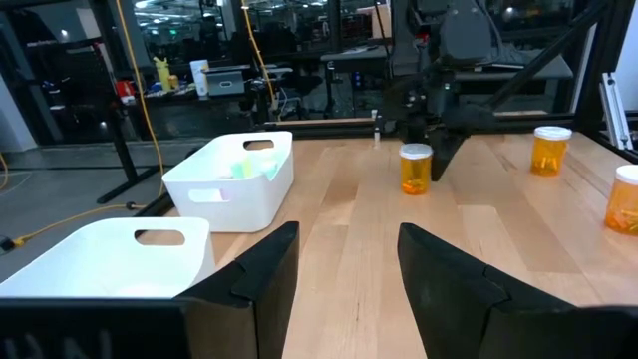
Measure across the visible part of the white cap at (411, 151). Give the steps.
Actual size ≈ 4.6 cm
Edge pixels: (400, 151), (432, 151)
Size in the image = 432 − 400 = 32 px
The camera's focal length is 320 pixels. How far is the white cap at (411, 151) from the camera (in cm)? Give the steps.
Distance from the camera = focal length × actual size / size in the image = 320 × 4.6 / 32 = 46.0 cm
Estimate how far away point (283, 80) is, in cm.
255.6
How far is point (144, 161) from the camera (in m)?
3.152
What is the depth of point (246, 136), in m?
0.577
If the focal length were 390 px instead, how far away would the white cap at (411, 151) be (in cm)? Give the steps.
Distance from the camera = focal length × actual size / size in the image = 390 × 4.6 / 32 = 56.1 cm
